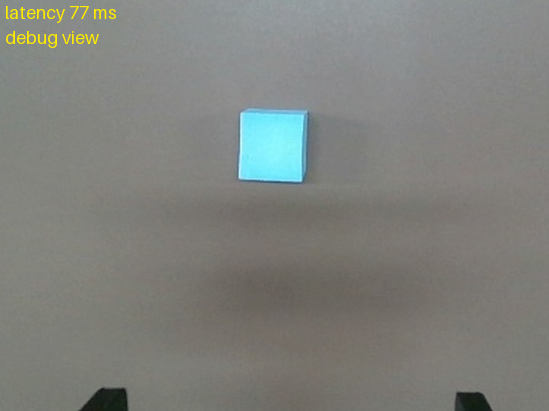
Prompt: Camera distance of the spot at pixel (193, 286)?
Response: 61.3 centimeters

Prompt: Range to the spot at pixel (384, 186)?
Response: 56.5 centimeters

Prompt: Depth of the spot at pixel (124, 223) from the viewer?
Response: 60.2 centimeters

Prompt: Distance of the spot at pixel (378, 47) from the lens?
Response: 53.3 centimeters

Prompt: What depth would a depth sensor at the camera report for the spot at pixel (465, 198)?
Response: 56.0 centimeters

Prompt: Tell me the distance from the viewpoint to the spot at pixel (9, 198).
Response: 60.7 centimeters

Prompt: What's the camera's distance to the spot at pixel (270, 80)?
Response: 55.1 centimeters

